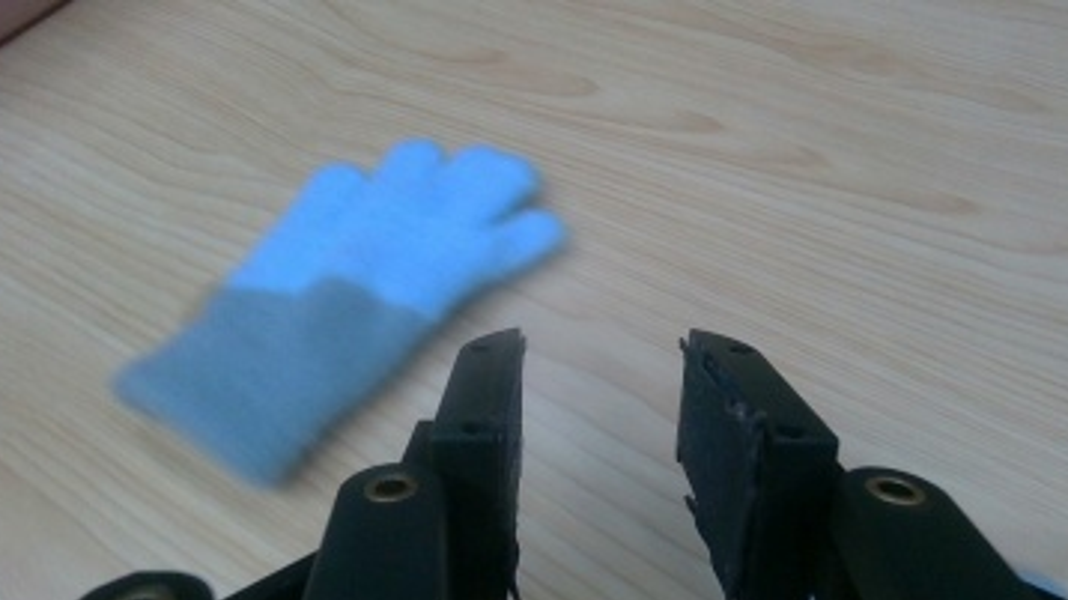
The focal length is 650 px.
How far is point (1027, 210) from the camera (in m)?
0.20
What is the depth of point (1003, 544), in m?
0.15
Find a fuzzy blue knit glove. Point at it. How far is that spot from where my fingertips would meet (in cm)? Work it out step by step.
Where the fingertips would meet: at (590, 395), depth ≈ 11.2 cm
Fuzzy blue knit glove: at (392, 243), depth ≈ 19.6 cm
Forward = object depth - fingertip depth = 19.6 - 11.2 = 8.4 cm
Right of the fingertips ≈ -5.3 cm
Down from the fingertips ≈ -4.1 cm
Total distance = √(forward² + right² + down²) = √(8.4² + (-5.3)² + (-4.1)²) = 10.7 cm
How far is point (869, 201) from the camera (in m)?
0.21
